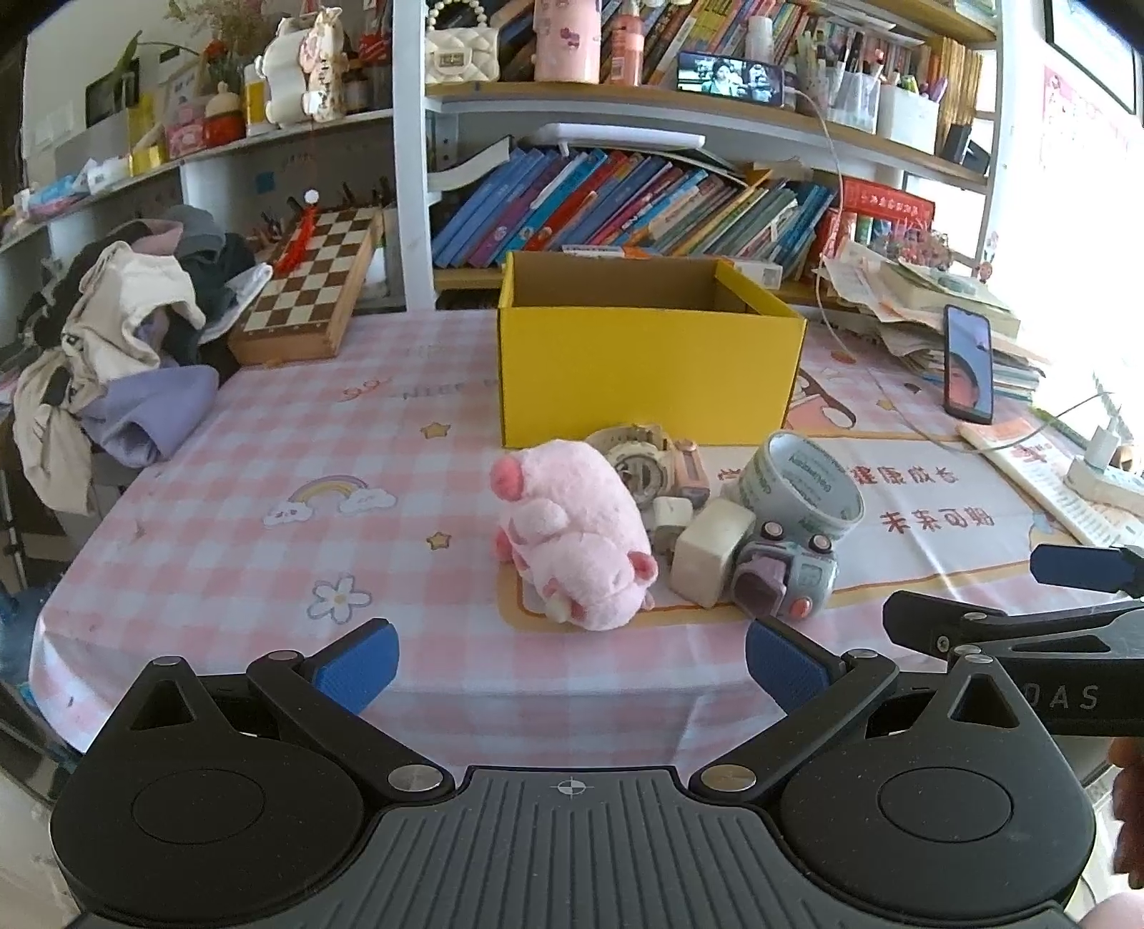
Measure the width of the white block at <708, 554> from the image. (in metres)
Roughly 0.032 metres.
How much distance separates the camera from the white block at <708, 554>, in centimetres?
Roughly 28.0 centimetres.
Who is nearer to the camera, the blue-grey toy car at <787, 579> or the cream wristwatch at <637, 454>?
The blue-grey toy car.
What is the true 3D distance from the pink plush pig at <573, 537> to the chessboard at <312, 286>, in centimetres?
Roughly 53.7 centimetres.
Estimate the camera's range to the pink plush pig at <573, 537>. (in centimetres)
Roughly 26.2 centimetres.
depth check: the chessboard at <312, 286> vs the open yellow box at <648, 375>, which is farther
The chessboard.
